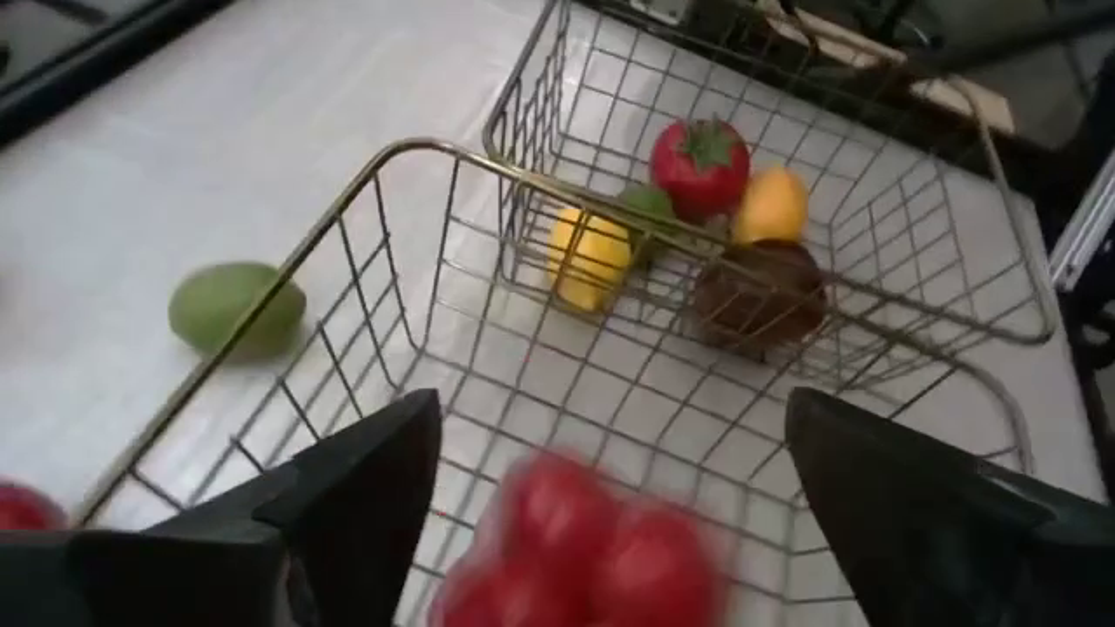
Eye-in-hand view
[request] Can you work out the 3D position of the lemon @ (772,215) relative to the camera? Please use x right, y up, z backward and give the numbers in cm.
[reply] (13.3, 6.5, -35.5)
